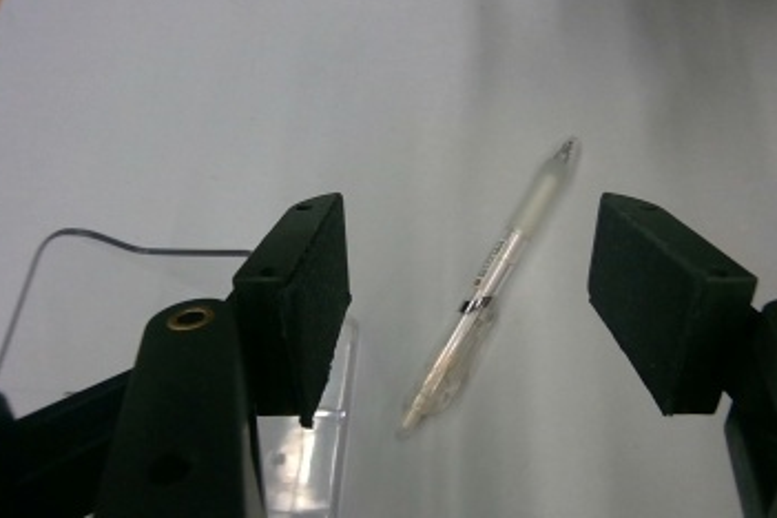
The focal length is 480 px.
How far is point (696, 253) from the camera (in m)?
0.079
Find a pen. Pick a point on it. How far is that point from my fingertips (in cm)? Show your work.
Where the fingertips would meet: pixel (478, 260), depth ~ 11.2 cm
Pen: pixel (448, 373), depth ~ 20.4 cm
Forward = object depth - fingertip depth = 20.4 - 11.2 = 9.2 cm
Right of the fingertips ~ -0.5 cm
Down from the fingertips ~ 4.9 cm
Straight-line distance = sqrt(forward**2 + right**2 + down**2) = sqrt(9.2**2 + (-0.5)**2 + 4.9**2) = 10.4 cm
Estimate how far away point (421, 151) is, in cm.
24.2
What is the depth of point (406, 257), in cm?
22.5
